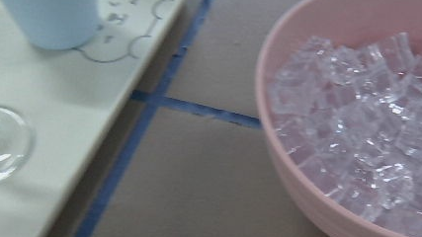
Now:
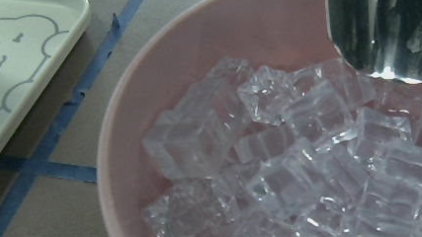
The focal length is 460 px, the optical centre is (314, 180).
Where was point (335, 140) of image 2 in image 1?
[382, 100]
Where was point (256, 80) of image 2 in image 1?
[336, 55]
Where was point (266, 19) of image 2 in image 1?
[340, 12]
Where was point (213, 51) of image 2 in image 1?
[306, 32]
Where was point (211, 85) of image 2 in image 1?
[304, 54]
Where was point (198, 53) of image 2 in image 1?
[297, 33]
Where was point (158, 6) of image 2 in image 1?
out of view
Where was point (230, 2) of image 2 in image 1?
[321, 0]
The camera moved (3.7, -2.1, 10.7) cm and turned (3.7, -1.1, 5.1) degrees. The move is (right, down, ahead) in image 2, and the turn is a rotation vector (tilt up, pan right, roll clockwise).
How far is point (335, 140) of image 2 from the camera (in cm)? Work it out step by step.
In image 1: (382, 100)
Lens distortion: small
With the camera's turn undone = (382, 100) rotated by (-3.7, 1.1, -5.1) degrees = (384, 124)
Parallax in x = 384 − 335 = 49 px
Pixels from centre = 384 − 314 = 70 px
Depth = (focal length × move right − pixels from centre × move ahead) ÷ parallax = (460 × 3.7 − 70 × 10.7) ÷ 49 = (1702 − 749) ÷ 49 = 953 ÷ 49 = 19.4 cm
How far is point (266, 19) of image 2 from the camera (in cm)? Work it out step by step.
In image 1: (340, 12)
Lens distortion: small
With the camera's turn undone = (340, 12) rotated by (-3.7, 1.1, -5.1) degrees = (335, 43)
Parallax in x = 335 − 266 = 69 px
Pixels from centre = 335 − 314 = 21 px
Depth = (focal length × move right − pixels from centre × move ahead) ÷ parallax = (460 × 3.7 − 21 × 10.7) ÷ 69 = (1702 − 224.7) ÷ 69 = 1477.3 ÷ 69 = 21.4 cm
